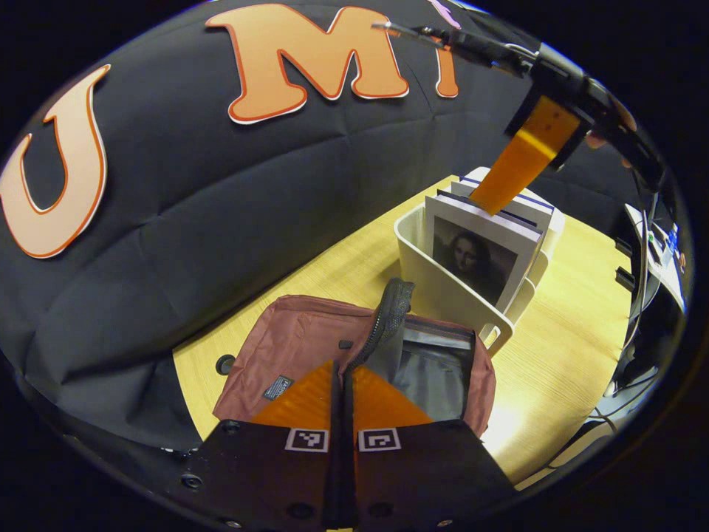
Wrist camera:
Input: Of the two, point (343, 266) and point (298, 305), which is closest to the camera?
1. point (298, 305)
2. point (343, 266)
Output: 1. point (298, 305)
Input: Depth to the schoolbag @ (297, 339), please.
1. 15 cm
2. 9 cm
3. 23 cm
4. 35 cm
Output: 4. 35 cm
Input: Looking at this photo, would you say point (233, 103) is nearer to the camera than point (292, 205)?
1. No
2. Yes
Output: 2. Yes
